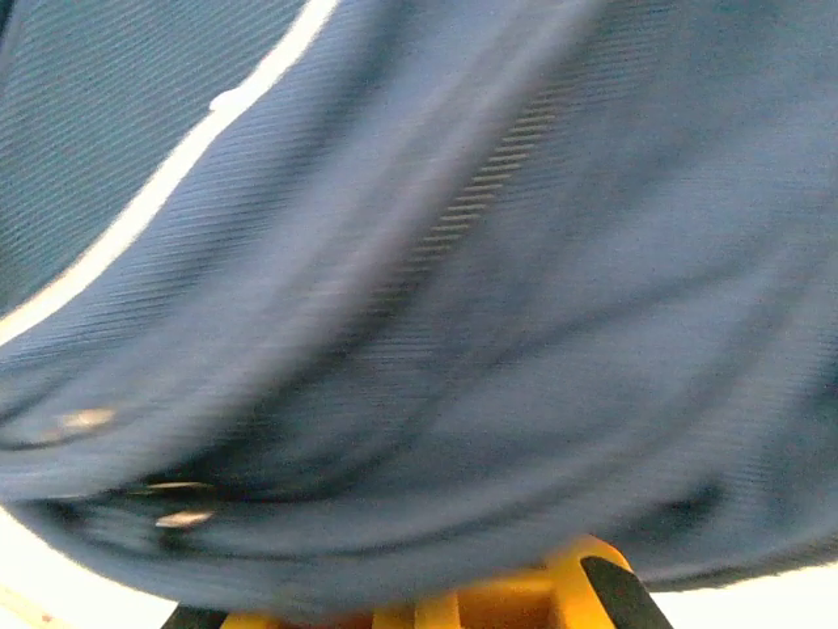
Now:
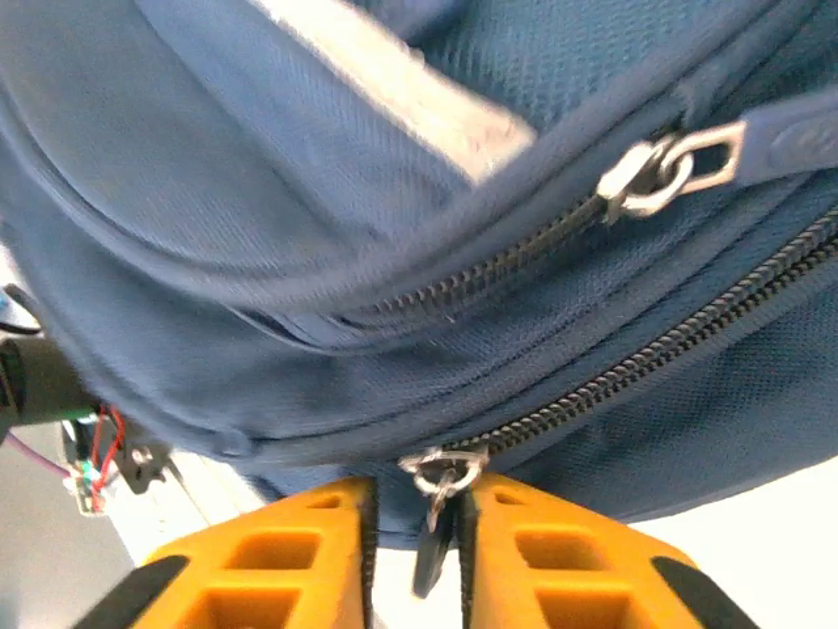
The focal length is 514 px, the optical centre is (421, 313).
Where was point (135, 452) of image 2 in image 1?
out of view
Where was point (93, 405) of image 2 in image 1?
out of view
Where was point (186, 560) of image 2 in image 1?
on the gripper
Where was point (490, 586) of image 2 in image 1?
on the gripper
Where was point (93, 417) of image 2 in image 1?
out of view
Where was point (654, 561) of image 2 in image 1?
on the gripper
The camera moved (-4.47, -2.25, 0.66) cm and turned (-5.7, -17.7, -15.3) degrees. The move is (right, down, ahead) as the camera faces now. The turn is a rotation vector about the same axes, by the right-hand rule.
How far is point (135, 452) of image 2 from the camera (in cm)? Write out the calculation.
Same point in image 1: out of view, so can't triangulate
Depth ≈ 36.8 cm
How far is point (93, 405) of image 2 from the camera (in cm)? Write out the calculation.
Same point in image 1: out of view, so can't triangulate
Depth ≈ 37.4 cm
